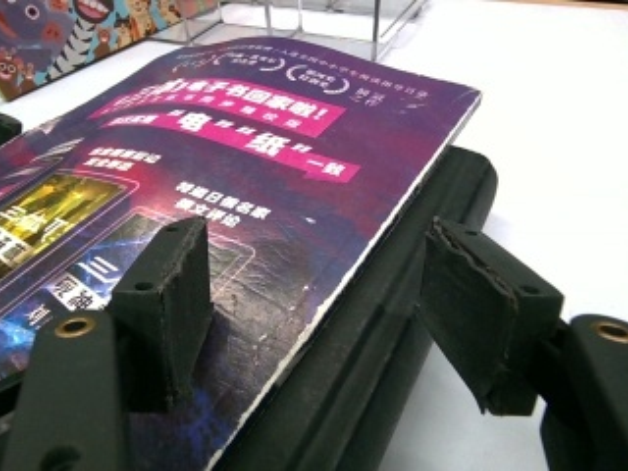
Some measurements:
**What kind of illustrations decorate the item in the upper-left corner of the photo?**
Colourful cartoon animals or creatures.

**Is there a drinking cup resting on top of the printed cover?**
No, there is not.

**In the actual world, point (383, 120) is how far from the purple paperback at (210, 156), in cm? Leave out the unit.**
6.9

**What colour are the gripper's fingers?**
Black.

